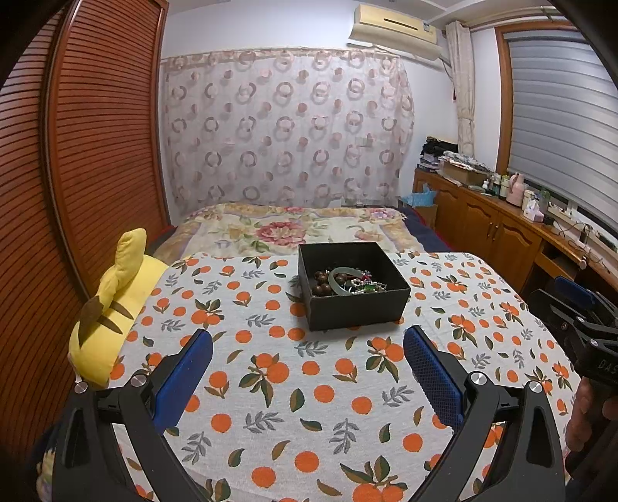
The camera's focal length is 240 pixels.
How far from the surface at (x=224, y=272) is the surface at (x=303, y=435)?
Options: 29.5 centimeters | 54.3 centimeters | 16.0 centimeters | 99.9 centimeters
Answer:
29.5 centimeters
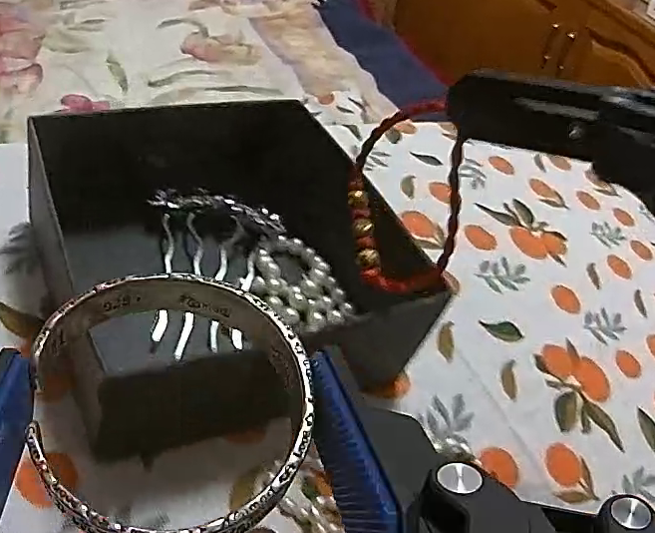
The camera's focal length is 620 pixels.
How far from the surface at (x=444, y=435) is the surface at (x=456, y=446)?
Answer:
0.7 centimeters
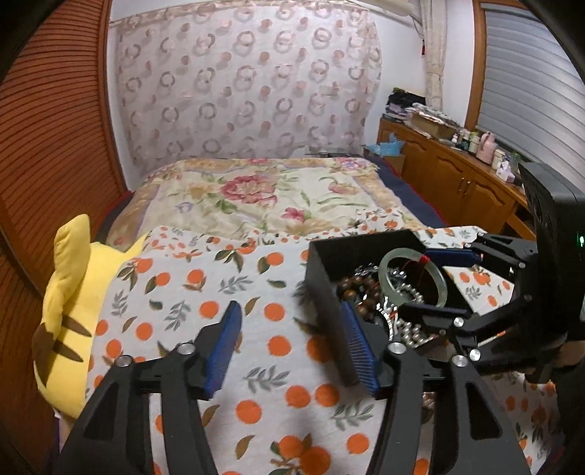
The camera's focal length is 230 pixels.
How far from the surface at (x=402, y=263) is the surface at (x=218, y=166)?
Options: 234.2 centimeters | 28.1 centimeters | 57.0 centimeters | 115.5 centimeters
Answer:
115.5 centimeters
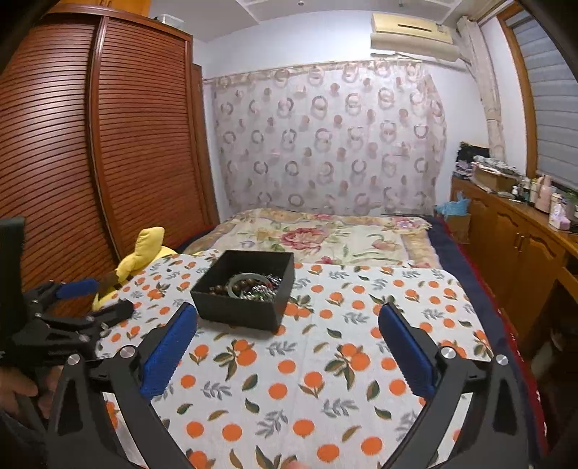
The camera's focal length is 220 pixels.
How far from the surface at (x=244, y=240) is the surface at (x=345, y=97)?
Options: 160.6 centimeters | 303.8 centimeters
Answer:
160.6 centimeters
